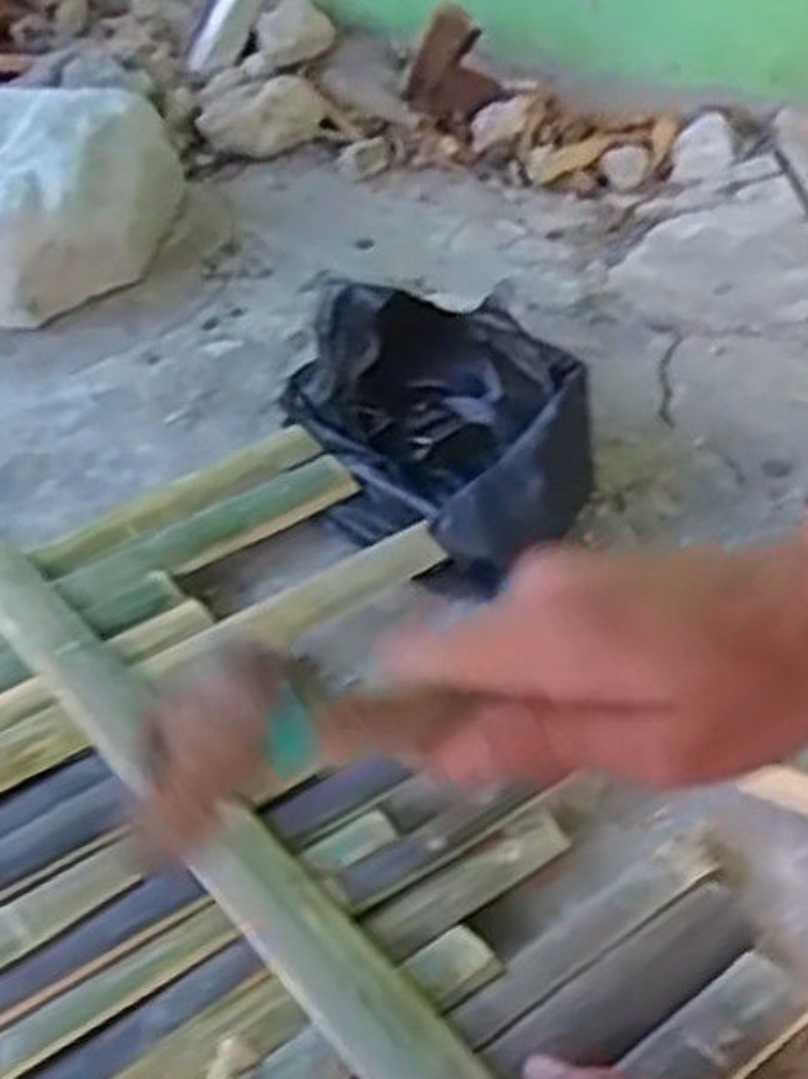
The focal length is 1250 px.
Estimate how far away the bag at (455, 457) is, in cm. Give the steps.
Edges: (439, 304), (441, 593)
Physical size ≈ 16.3 cm
Apparent size = √((441 − 439)² + (593 − 304)²) = 289 px
Distance = focal length × physical size ÷ apparent size = 1250 × 16.3 ÷ 289 = 70.5 cm
